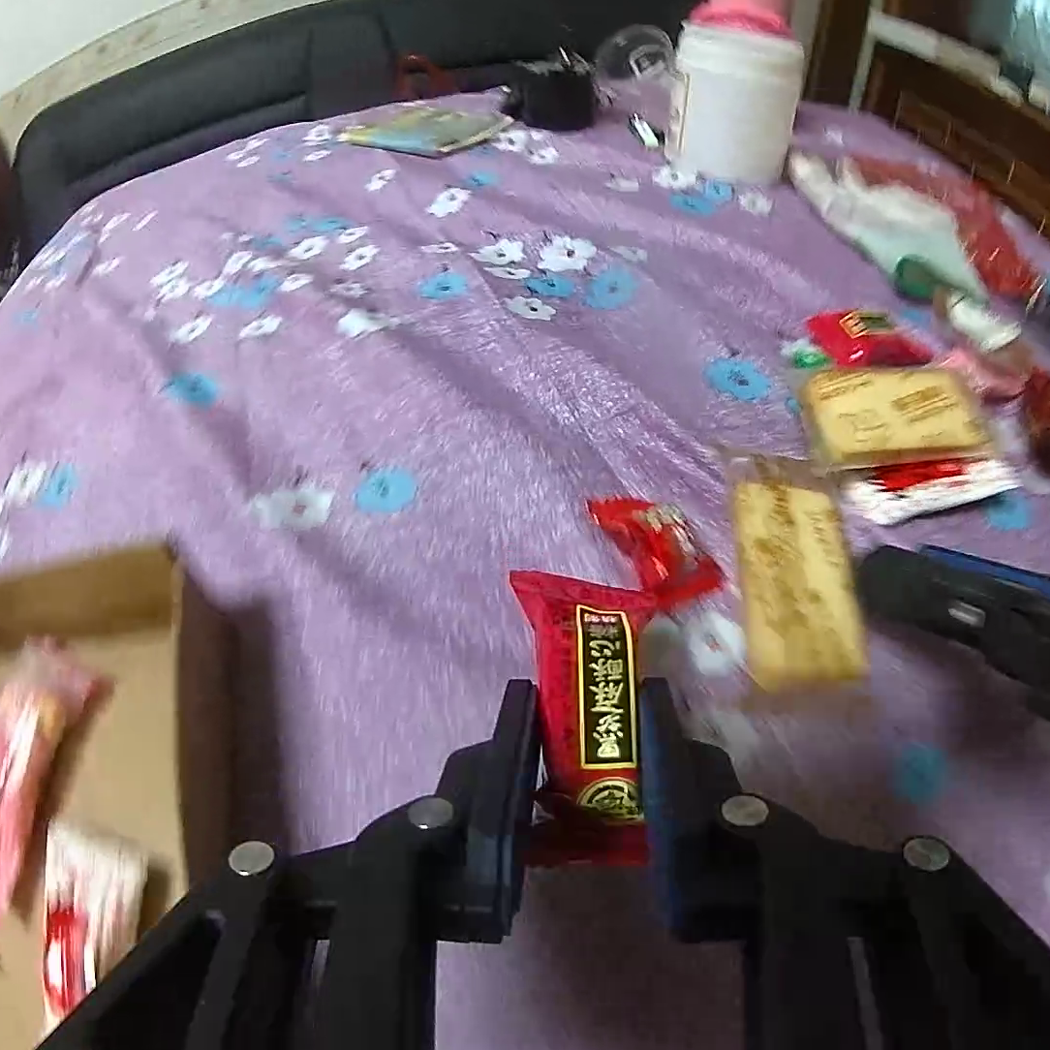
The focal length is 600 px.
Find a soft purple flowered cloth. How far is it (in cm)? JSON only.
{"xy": [362, 377], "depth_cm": 21.1}
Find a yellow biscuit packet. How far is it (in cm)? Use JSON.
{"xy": [874, 416], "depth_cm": 18.4}
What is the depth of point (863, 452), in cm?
18.0
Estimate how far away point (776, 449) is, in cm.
20.3
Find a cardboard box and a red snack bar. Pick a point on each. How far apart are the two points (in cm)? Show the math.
Cardboard box: pixel (147, 761), depth ≈ 12.9 cm
Red snack bar: pixel (653, 534), depth ≈ 16.6 cm
Gap in the image plane ≈ 16.0 cm
Depth gap = 16.6 - 12.9 = 3.7 cm
Total distance = sqrt(gap in the image plane^2 + depth gap^2) = sqrt(16.0^2 + 3.7^2) = 16.4 cm
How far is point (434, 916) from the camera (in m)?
0.062
